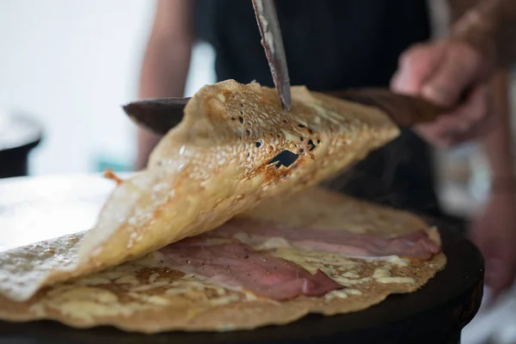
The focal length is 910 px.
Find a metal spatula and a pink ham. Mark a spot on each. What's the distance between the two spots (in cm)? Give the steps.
Metal spatula: pixel (365, 96), depth ≈ 78.3 cm
Pink ham: pixel (332, 239), depth ≈ 67.3 cm
Gap across the image ≈ 12.1 cm
Depth gap = 78.3 − 67.3 = 11.0 cm
Distance = √(gap across the image² + depth gap²) = √(12.1² + 11.0²) = 16.4 cm
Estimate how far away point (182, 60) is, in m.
1.090
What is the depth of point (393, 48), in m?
1.137
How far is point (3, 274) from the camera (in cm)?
56.5
